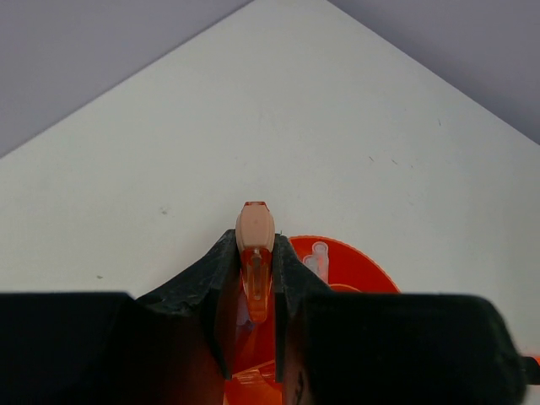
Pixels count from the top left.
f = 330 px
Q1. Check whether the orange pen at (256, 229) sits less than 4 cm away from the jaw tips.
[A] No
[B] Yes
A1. B

